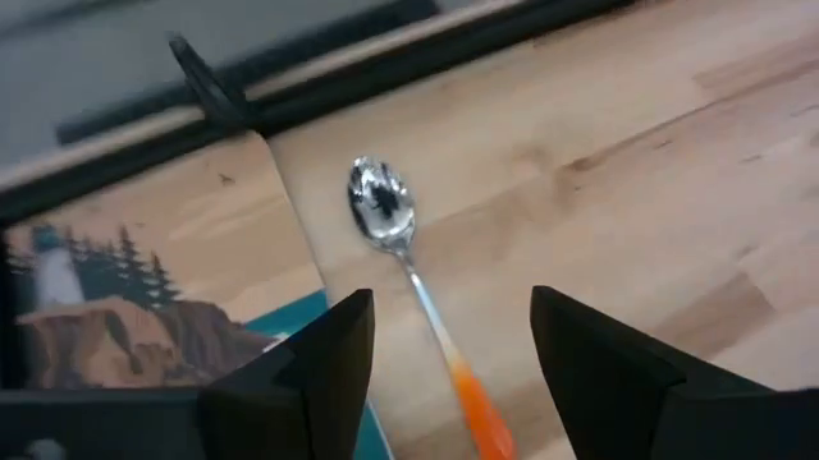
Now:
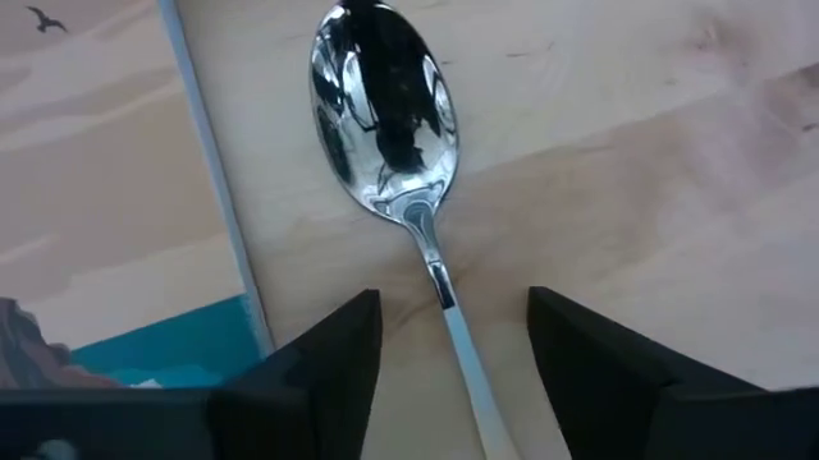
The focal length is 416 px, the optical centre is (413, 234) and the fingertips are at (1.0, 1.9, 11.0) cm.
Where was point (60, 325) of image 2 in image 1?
[237, 312]
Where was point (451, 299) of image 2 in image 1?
[420, 287]
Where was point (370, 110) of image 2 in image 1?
[374, 200]
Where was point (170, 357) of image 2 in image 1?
[290, 321]
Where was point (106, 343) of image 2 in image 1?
[260, 317]
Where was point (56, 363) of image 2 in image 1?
[237, 330]
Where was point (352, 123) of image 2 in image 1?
[366, 206]
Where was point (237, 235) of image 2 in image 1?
[315, 266]
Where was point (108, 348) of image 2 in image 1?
[261, 319]
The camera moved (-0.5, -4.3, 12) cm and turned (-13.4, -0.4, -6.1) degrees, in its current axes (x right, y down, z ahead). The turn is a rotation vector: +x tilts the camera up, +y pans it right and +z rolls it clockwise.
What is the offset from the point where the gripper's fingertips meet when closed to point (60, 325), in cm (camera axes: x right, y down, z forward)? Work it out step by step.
Match in image 1: (237, 312)
Lens distortion: small
With the camera's turn undone = (237, 312) rotated by (13.4, 0.4, 6.1) degrees = (240, 195)
Parallax in x = 240 − 60 = 180 px
Pixels from centre = 240 − 413 = -173 px
Depth = (focal length × move right − pixels from centre × move ahead) ÷ parallax = (416 × (-0.5) − (-173) × 12) ÷ 180 = (-208 − (-2076)) ÷ 180 = 1868 ÷ 180 = 10.4 cm
Right of the camera ≈ -9.0 cm
Down from the camera ≈ 2.3 cm
Offset = (right, down, depth) − fingertips = (-9.0, 2.3, 10.4) − (1.0, 1.9, 11.0) = (-10.0, 0.4, -0.6) cm
Between the fingers? no
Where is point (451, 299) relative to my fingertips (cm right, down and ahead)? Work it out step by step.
Match in image 1: (420, 287)
Lens distortion: small
With the camera's turn undone = (420, 287) rotated by (13.4, 0.4, 6.1) degrees = (422, 190)
Parallax in y = 190 − 299 = -109 px
Pixels from centre = 190 − 234 = -44 px
Depth = (focal length × move down − pixels from centre × move ahead) ÷ parallax = (416 × (-4.3) − (-44) × 12) ÷ (-109) = (-1788.8 − (-528)) ÷ (-109) = -1260.8 ÷ (-109) = 11.6 cm
Right of the camera = (x − centre x) × depth ÷ focal length = (451 − 413) × 11.6 ÷ 416 = 1.1 cm
Down from the camera = (y − centre y) × depth ÷ focal length = (299 − 234) × 11.6 ÷ 416 = 1.8 cm
Offset = (right, down, depth) − fingertips = (1.1, 1.8, 11.6) − (1.0, 1.9, 11.0) = (0.1, -0.1, 0.6) cm
Between the fingers? maybe
